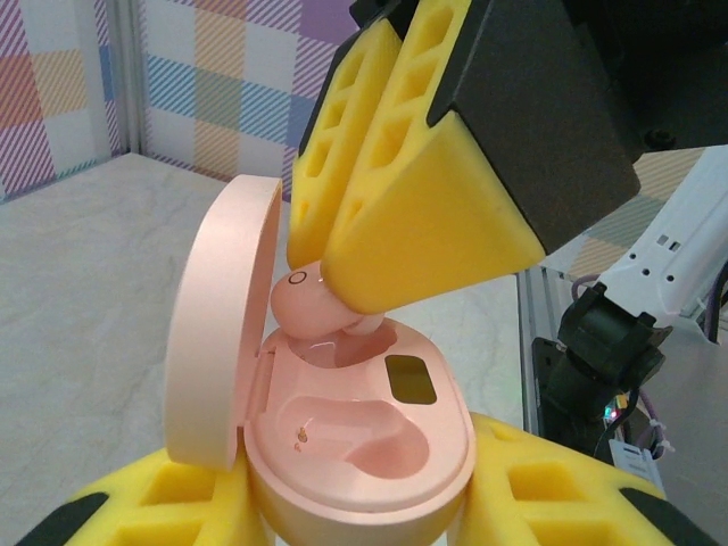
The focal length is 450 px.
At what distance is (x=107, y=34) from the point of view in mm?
718

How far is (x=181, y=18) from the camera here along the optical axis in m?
0.714

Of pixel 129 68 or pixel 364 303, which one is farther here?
pixel 129 68

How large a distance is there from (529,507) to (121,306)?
1.672 feet

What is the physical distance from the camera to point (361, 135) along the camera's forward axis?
0.333 feet

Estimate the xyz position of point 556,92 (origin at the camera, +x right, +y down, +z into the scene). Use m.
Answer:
(0.032, -0.029, 0.072)

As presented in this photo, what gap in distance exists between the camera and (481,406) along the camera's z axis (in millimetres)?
470

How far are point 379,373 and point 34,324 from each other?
1.574 feet

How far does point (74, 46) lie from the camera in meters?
0.667

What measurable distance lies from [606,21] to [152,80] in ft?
2.820

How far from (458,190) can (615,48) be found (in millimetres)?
47

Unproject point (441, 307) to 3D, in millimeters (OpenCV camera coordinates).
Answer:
(114, 45, 604)

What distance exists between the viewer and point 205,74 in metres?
0.750

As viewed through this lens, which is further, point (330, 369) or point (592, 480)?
point (330, 369)

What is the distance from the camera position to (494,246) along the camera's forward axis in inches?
3.03

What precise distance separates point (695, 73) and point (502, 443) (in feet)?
0.270

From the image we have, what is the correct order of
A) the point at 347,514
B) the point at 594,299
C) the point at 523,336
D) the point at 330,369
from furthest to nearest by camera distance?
the point at 523,336 → the point at 594,299 → the point at 330,369 → the point at 347,514

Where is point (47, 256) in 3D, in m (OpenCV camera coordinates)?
(-0.368, -0.021, 0.525)

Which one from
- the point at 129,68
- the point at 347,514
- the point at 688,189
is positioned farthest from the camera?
the point at 129,68

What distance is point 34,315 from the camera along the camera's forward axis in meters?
0.447

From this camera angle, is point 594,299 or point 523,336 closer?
point 594,299

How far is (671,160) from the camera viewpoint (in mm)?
633

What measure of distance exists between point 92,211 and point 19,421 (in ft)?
1.153
